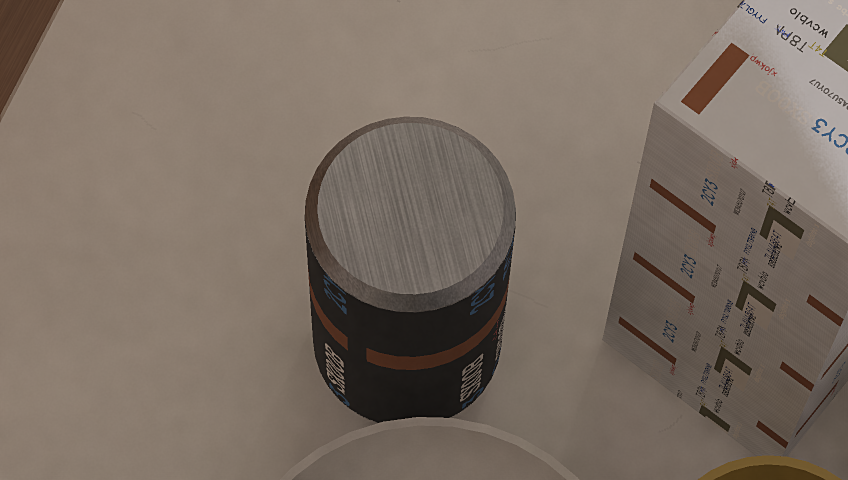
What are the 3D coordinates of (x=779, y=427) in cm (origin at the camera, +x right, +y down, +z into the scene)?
(11.9, 6.3, 90.4)

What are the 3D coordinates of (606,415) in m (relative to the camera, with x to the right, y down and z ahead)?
(0.064, 0.061, 0.946)

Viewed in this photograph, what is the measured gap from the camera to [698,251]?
2.740ft

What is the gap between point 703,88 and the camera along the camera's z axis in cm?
77.5

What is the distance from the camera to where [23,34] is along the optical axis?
1.268 meters

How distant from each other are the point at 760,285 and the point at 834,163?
0.068m

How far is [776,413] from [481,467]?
10.0 cm

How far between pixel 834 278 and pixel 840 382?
15.5cm

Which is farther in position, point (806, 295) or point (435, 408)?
point (435, 408)

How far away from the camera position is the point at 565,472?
0.894m

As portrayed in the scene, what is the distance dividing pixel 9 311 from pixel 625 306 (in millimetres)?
219

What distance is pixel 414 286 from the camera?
0.832m

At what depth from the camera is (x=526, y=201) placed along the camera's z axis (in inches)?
38.43

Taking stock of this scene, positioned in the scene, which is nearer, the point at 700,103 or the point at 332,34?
the point at 700,103

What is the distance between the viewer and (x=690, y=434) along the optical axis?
0.944 metres

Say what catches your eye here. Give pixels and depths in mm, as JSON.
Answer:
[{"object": "can", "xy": [408, 267], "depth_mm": 835}]

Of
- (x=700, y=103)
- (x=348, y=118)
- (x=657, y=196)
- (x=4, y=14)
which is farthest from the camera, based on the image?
(x=4, y=14)

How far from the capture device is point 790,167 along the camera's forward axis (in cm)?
76.6
